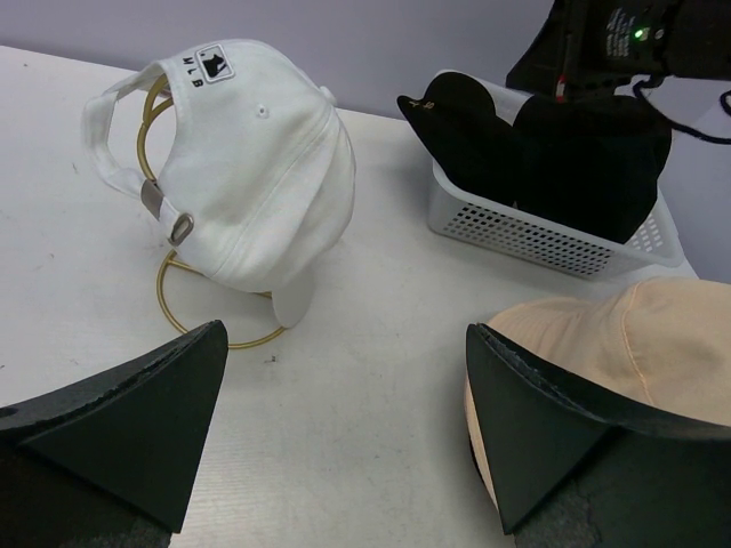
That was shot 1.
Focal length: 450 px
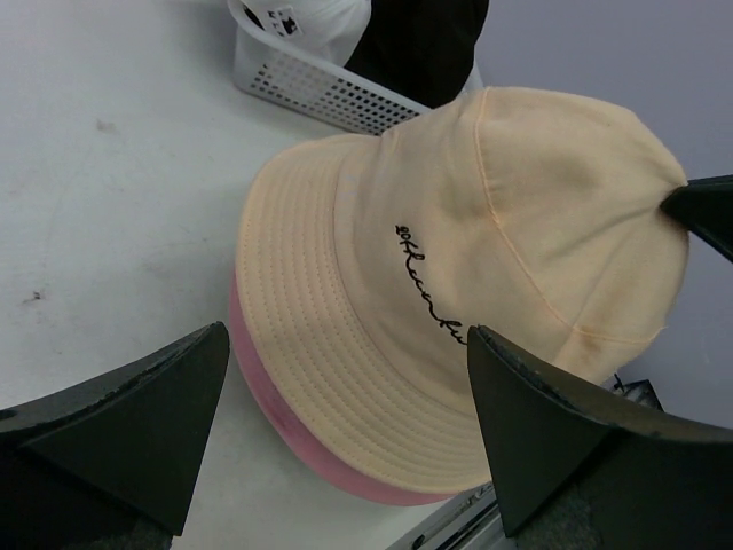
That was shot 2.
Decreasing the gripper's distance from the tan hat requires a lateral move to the right.
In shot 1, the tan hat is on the right.
